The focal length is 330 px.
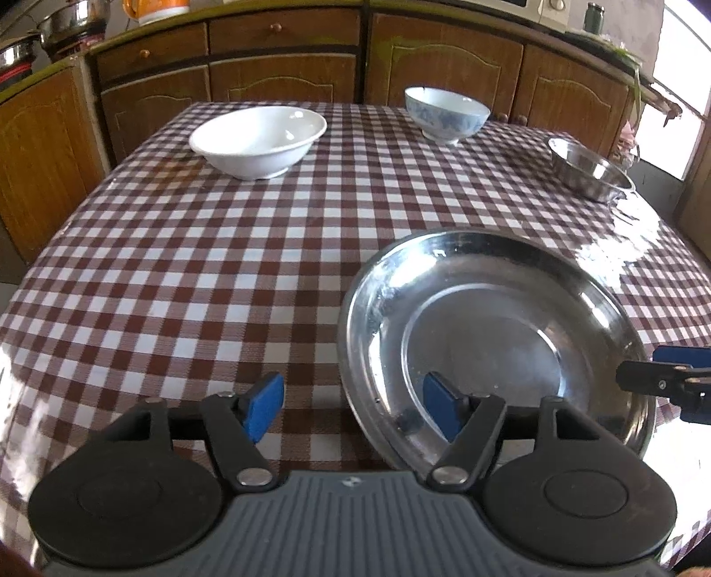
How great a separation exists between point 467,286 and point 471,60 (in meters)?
0.69

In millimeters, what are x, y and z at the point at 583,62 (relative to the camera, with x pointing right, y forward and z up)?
(589, 523, 618)

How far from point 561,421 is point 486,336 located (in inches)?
5.17

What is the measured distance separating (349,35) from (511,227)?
62.2 cm

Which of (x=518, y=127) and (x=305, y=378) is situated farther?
(x=518, y=127)

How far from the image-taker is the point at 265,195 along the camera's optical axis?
1.018ft

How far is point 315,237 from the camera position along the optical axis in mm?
269

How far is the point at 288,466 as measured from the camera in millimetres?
147

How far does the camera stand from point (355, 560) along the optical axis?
4.0 cm

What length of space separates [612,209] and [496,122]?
319 millimetres

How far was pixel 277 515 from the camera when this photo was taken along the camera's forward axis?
0.05 m

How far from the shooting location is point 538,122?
677 mm

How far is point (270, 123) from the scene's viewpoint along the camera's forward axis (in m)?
0.36

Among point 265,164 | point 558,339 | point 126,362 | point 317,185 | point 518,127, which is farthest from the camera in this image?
point 518,127

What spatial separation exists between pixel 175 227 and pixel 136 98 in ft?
2.43

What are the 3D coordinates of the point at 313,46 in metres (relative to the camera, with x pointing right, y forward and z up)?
(-0.095, 0.594, 0.591)

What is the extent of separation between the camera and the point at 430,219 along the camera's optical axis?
0.30 meters

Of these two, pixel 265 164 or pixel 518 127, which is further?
pixel 518 127

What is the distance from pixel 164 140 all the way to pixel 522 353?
52.7cm

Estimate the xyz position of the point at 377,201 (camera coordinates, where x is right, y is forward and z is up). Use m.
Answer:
(0.023, 0.312, 0.098)

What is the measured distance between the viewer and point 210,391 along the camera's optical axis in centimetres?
17.2

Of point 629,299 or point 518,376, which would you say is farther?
point 629,299

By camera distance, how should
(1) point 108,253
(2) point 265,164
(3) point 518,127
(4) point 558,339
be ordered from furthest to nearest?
(3) point 518,127 → (2) point 265,164 → (1) point 108,253 → (4) point 558,339
